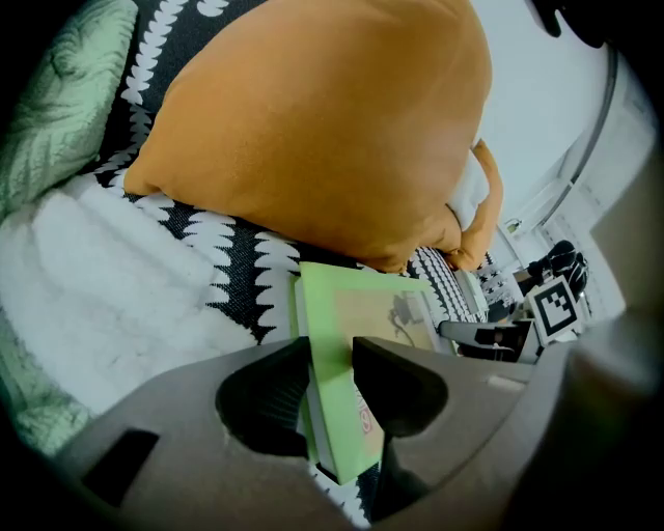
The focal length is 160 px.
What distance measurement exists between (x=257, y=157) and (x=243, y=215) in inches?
2.01

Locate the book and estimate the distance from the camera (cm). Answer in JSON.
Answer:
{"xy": [363, 311], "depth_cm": 12.2}

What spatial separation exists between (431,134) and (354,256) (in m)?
0.146

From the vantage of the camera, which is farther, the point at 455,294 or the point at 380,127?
the point at 455,294

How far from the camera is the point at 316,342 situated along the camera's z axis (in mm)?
100

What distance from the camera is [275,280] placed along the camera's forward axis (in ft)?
0.434

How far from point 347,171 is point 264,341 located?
13.6cm

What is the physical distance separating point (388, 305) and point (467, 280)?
1.770 feet

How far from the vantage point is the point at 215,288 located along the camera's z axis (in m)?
0.096

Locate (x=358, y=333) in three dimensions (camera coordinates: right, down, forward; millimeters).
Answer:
(20, 54, 113)

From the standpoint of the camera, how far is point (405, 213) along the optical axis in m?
0.145

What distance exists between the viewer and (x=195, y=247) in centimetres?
10.4

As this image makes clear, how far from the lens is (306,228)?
0.142 m

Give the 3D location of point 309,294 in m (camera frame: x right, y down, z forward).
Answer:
(-0.016, 0.023, 0.113)

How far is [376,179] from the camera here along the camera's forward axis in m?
0.112

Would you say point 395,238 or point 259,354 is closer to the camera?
point 259,354

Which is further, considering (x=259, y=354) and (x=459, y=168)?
(x=459, y=168)

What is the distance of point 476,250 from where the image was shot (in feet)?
1.570
